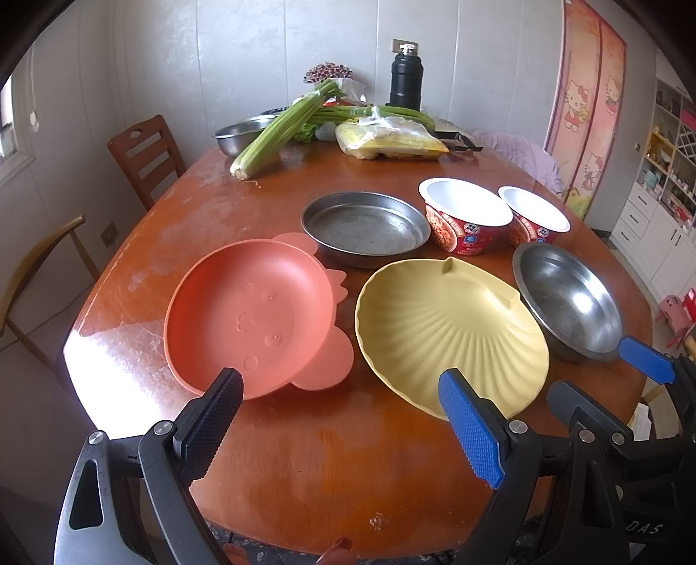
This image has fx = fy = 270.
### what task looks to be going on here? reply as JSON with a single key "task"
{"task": "handling or arranging dishes and bowls on a table"}

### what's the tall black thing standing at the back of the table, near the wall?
an insulated bottle or flask

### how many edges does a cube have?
12 edges

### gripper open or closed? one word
Open

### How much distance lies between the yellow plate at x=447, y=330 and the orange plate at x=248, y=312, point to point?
About 6.4 inches.

